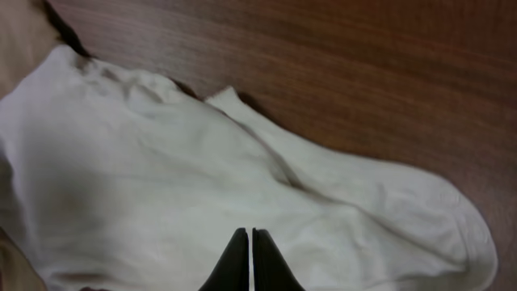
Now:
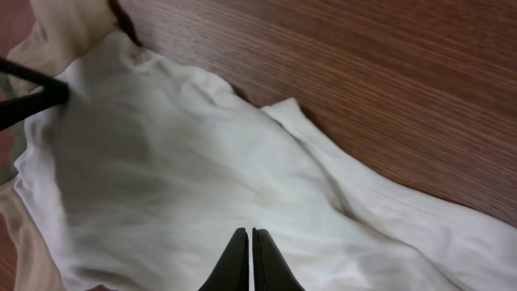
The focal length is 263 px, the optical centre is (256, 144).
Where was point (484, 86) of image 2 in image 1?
[395, 55]
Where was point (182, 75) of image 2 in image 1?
[130, 79]
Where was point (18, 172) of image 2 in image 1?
out of view
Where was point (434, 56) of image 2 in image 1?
[350, 33]
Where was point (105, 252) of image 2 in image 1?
[82, 256]
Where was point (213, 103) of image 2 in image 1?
[161, 102]
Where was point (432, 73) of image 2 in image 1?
[351, 48]
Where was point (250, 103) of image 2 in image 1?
[196, 97]
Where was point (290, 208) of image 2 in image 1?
[245, 188]
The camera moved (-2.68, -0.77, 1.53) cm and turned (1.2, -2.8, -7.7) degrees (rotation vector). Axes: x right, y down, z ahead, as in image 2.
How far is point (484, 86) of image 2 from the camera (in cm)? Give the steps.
Same point in image 1: (395, 55)
Lens distortion: small
Corrected for the turn = (395, 55) rotated by (-1.2, 2.8, 7.7) degrees = (422, 79)
Disparity in x = 422 - 484 = -62 px
Pixels from centre = 422 - 256 = 166 px
Depth = (focal length × move right - pixels from centre × move ahead) / disparity = (263 × (-2.68) - 166 × 1.53) / (-62) = (-704.84 - 253.98) / (-62) = -958.82 / (-62) = 15.5 cm
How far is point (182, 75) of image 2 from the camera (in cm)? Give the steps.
Same point in image 1: (130, 79)
Lens distortion: small
Corrected for the turn = (130, 79) rotated by (-1.2, 2.8, 7.7) degrees = (155, 71)
Disparity in x = 155 - 182 = -27 px
Pixels from centre = 155 - 256 = -101 px
Depth = (focal length × move right - pixels from centre × move ahead) / disparity = (263 × (-2.68) - (-101) × 1.53) / (-27) = (-704.84 - (-154.53)) / (-27) = -550.31 / (-27) = 20.4 cm
